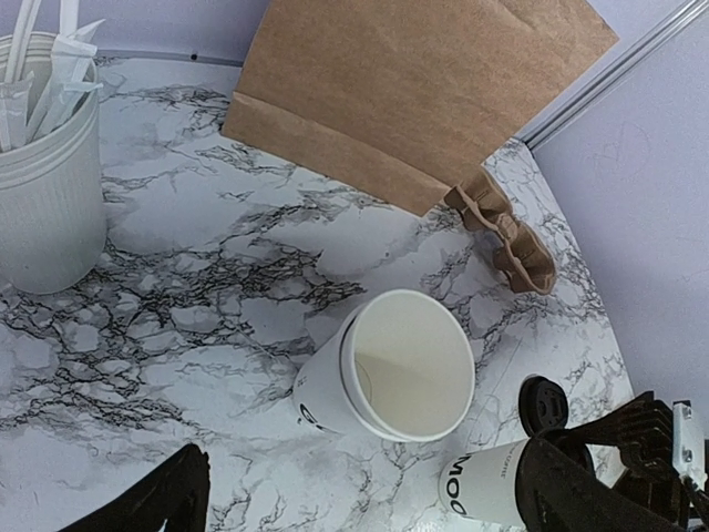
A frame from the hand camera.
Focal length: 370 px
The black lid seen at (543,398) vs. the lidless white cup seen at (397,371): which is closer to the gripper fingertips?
The lidless white cup.

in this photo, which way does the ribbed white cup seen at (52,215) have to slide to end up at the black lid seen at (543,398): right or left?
Right.

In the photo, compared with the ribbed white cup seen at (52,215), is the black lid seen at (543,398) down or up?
Down.

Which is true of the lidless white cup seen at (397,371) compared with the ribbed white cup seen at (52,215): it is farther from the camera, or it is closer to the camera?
Farther.

